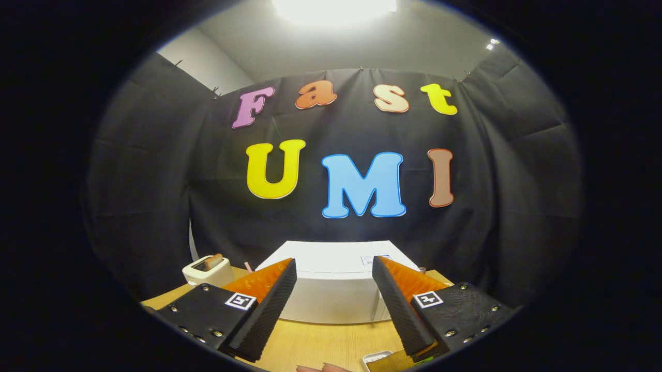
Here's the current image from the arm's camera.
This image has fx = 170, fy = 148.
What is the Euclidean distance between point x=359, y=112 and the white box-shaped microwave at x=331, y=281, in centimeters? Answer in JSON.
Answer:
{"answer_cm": 78.7}
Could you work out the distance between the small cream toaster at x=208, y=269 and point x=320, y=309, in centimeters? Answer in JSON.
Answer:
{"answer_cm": 39.7}
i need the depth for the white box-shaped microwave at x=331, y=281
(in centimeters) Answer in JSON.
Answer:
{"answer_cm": 32.5}
